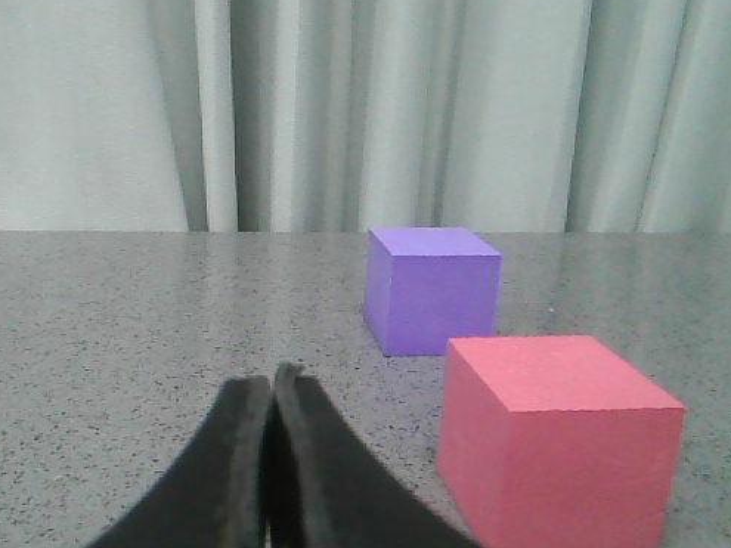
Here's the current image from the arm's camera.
Prompt: How much jaw opening does the purple cube at (x=431, y=287) require?
Response: 80mm

Prompt: Compare the pink-red cube at (x=554, y=443) with the purple cube at (x=431, y=287): which one is closer to the camera?
Response: The pink-red cube

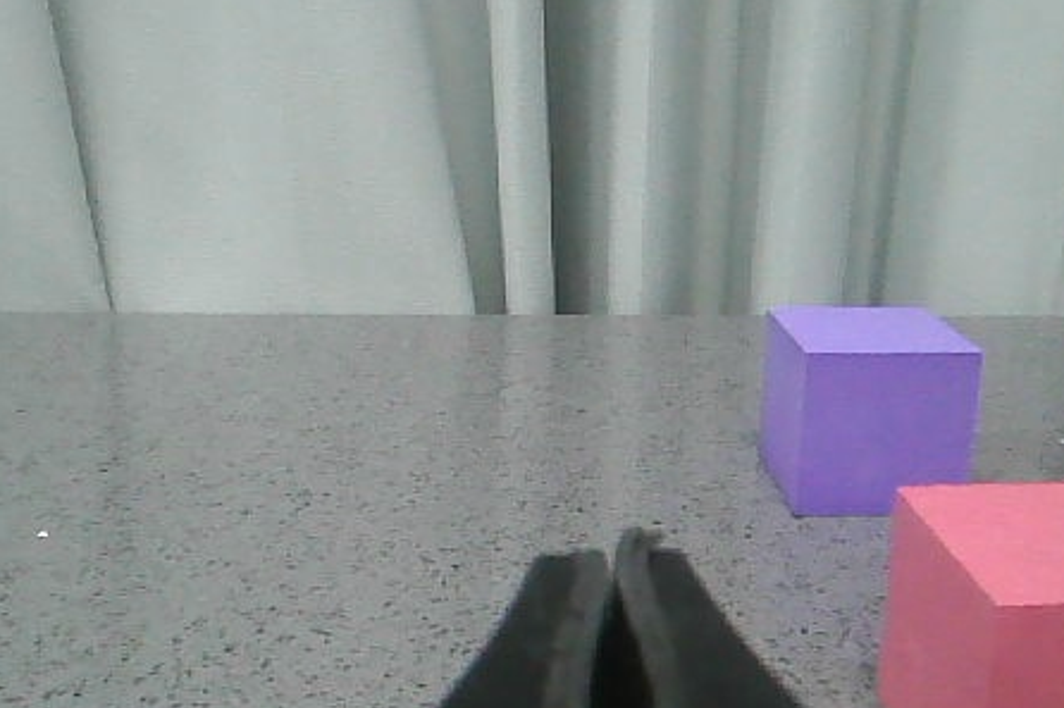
Prompt: Compare the purple cube with the pale curtain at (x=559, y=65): which one is closer to the camera?
Response: The purple cube

